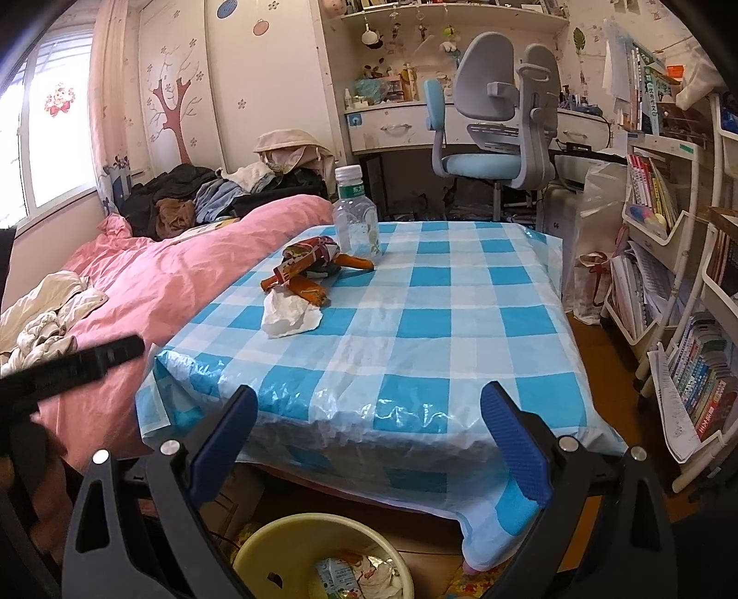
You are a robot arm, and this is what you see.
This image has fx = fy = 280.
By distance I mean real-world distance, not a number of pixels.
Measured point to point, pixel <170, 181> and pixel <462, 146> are one hundred forty-three centimetres apart.
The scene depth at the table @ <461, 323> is twenty-nine centimetres.
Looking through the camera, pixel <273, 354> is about twenty-nine centimetres away.
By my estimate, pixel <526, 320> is twenty-seven centimetres from the camera.
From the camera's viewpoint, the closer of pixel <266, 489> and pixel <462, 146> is pixel <266, 489>.
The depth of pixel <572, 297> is eighty-six centimetres.
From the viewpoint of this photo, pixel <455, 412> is nineteen centimetres away.
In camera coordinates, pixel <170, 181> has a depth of one hundred ten centimetres.
